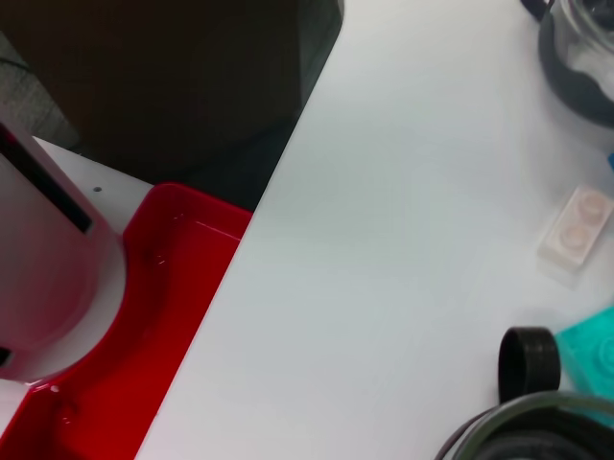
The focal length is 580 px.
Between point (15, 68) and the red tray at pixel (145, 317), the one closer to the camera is the red tray at pixel (145, 317).
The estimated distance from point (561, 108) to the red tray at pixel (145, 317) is 561 millimetres.
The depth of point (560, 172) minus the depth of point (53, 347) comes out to -370 millimetres.
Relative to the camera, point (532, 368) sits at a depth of 180 millimetres.
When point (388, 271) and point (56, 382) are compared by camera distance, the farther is point (56, 382).
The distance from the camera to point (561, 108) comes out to 252 millimetres.
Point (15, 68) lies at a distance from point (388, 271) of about 1119 millimetres.
